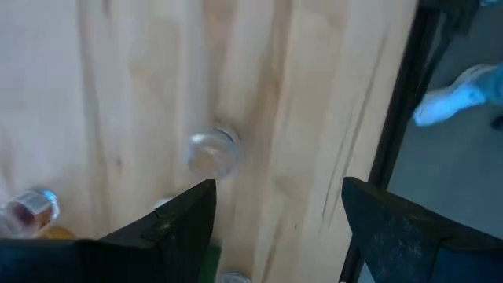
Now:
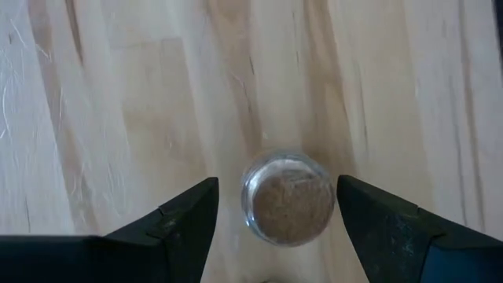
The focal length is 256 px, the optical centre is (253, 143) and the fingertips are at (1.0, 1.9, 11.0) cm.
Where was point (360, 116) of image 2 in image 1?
[285, 112]
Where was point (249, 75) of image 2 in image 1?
[221, 62]
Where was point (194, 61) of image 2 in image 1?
[186, 42]
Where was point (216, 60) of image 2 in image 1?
[202, 46]
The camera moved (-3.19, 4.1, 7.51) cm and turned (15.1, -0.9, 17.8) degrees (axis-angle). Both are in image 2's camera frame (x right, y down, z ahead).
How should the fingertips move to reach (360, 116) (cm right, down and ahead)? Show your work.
In image 1: (285, 112)
Lens distortion: small
Corrected for the turn = (285, 112) rotated by (-15.1, 0.9, -17.8) degrees = (288, 170)
Disparity in x = 288 - 360 = -72 px
Pixels from centre = 288 - 253 = 35 px
Depth = (focal length · move right - pixels from centre · move ahead) / disparity = (256 · (-3.19) - 35 · 7.51) / (-72) = (-816.64 - 262.85) / (-72) = -1079.49 / (-72) = 15.0 cm
Right of the camera = (x - centre x) · depth / focal length = (360 - 253) · 15.0 / 256 = 6.3 cm
Down from the camera = (y - centre y) · depth / focal length = (116 - 143) · 15.0 / 256 = -1.6 cm
Offset = (right, down, depth) - fingertips = (6.3, -1.6, 15.0) - (1.0, 1.9, 11.0) = (5.3, -3.5, 4.0) cm
Between the fingers? no
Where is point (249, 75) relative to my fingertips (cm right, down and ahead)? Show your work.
In image 1: (221, 62)
Lens distortion: small
Corrected for the turn = (221, 62) rotated by (-15.1, 0.9, -17.8) degrees = (214, 143)
Disparity in y = 143 - 75 = 68 px
Pixels from centre = 143 - 143 = 0 px
Depth = (focal length · move down - pixels from centre · move ahead) / disparity = (256 · 4.1 - 0 · 7.51) / 68 = (1049.6 - 0) / 68 = 1049.6 / 68 = 15.4 cm
Right of the camera = (x - centre x) · depth / focal length = (249 - 253) · 15.4 / 256 = -0.2 cm
Down from the camera = (y - centre y) · depth / focal length = (75 - 143) · 15.4 / 256 = -4.1 cm
Offset = (right, down, depth) - fingertips = (-0.2, -4.1, 15.4) - (1.0, 1.9, 11.0) = (-1.2, -6.0, 4.4) cm
Between the fingers? no
